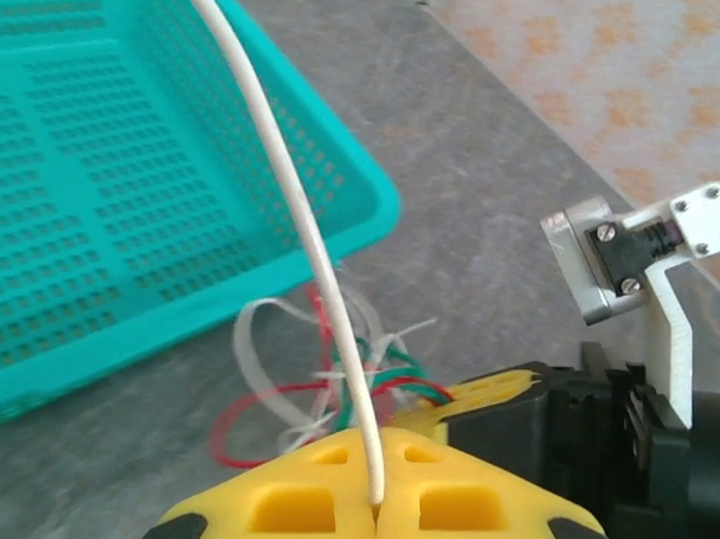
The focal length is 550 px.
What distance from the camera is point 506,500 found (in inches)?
2.69

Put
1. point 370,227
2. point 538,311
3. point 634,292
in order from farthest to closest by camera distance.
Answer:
point 538,311
point 370,227
point 634,292

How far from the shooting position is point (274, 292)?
249 millimetres

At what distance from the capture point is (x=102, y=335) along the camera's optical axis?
21.3 cm

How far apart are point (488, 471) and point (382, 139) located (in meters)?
0.454

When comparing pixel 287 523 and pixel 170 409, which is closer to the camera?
pixel 287 523

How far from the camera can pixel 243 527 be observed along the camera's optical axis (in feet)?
0.209

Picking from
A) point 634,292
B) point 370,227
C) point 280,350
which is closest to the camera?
point 634,292

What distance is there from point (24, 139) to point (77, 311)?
0.472 ft

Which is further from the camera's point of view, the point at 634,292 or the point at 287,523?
the point at 634,292

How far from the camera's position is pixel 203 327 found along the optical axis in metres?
0.233

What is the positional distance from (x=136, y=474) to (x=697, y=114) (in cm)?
62.0

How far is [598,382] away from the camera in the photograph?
0.185 metres

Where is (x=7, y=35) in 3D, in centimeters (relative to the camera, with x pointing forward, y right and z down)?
(40.9, -26.6, -17.7)

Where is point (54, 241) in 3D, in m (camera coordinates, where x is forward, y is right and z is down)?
(0.339, -0.189, -0.018)

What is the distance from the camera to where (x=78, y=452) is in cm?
28.2

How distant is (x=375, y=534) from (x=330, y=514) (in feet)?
0.037

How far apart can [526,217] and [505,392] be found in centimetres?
33.6

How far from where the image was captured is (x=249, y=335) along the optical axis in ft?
1.136

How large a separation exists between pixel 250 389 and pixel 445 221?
0.741ft

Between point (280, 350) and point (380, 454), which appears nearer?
point (380, 454)

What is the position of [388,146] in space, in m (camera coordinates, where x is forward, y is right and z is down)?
(0.501, 0.026, -0.113)

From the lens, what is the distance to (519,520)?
0.064 meters
